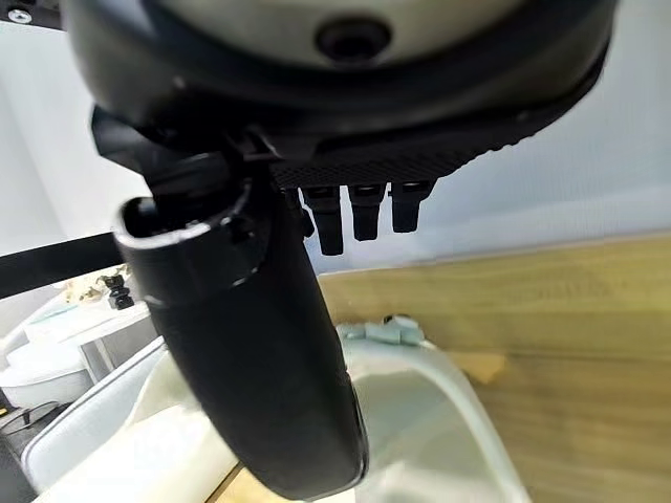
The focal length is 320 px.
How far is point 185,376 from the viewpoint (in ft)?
0.23

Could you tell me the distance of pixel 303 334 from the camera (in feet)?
0.23

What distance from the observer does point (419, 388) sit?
0.513ft

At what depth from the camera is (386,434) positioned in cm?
16.2

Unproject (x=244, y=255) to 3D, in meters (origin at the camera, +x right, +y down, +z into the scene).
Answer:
(-0.017, -0.001, 0.060)

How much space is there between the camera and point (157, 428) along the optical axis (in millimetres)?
173

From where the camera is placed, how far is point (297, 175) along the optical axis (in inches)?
2.77

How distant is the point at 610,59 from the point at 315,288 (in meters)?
0.18

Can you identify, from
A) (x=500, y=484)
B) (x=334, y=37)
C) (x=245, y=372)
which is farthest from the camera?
(x=500, y=484)

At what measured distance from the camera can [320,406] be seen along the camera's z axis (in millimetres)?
77

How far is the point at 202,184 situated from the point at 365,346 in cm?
13.6

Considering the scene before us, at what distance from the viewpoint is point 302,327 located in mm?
70

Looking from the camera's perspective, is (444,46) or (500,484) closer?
(444,46)

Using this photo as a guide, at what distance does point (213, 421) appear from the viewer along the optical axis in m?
0.07

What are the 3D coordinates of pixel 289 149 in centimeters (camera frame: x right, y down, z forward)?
(-0.8, -2.0, 5.7)

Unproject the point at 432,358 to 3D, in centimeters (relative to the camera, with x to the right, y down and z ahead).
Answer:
(4.8, 4.8, 15.4)

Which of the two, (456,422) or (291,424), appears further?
(456,422)

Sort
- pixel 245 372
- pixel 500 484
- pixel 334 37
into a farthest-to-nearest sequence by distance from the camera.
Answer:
pixel 500 484 → pixel 245 372 → pixel 334 37

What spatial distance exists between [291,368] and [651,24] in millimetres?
210

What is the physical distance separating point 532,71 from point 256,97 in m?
0.04

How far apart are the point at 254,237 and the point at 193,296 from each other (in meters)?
0.02

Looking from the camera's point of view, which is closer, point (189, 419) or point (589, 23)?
point (589, 23)

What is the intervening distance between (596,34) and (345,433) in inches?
3.80
